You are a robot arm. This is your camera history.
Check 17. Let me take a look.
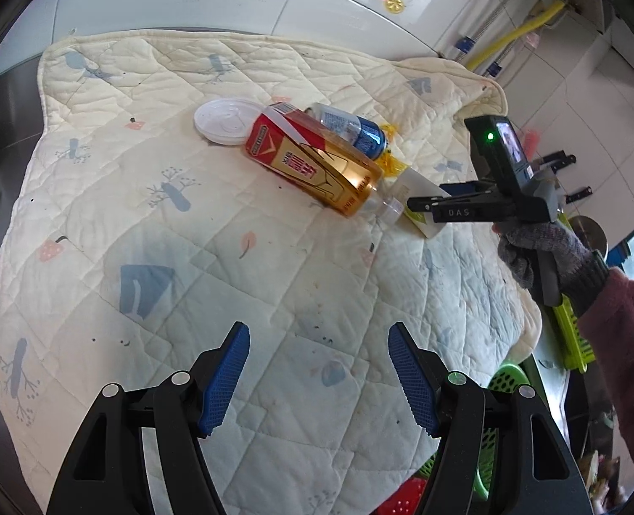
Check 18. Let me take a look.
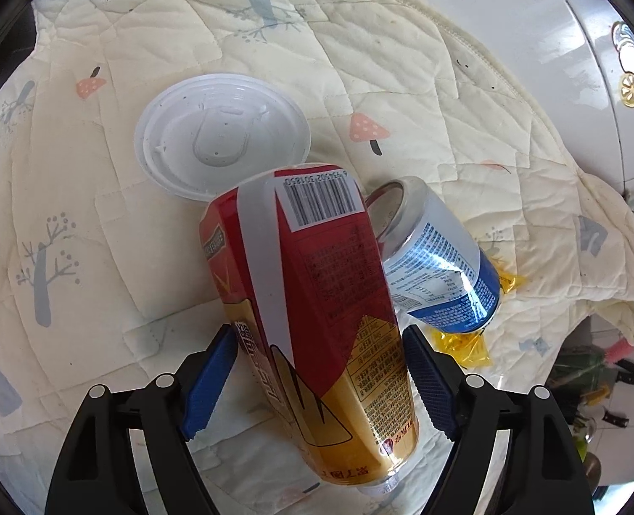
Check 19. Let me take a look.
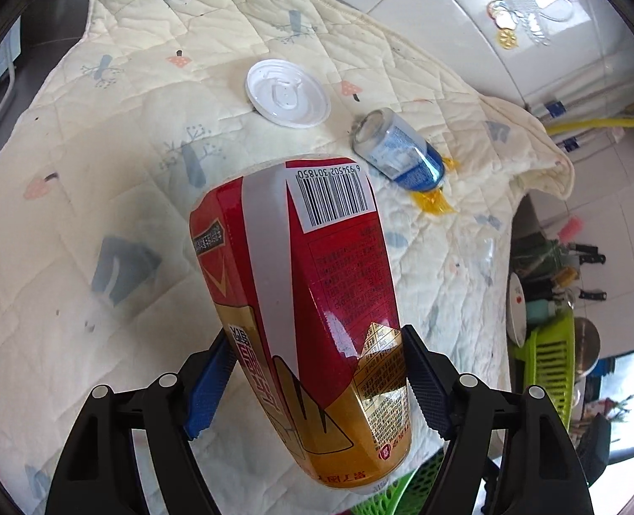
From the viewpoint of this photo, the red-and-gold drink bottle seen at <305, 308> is 8 centimeters away.
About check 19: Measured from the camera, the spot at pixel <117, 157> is 14 centimeters away.
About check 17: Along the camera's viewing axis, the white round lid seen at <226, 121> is 28 centimeters out.
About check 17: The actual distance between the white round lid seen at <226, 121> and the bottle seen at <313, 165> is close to 14 centimeters.
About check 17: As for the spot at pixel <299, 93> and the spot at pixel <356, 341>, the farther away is the spot at pixel <299, 93>.
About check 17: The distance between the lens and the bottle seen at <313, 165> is 24 centimeters.
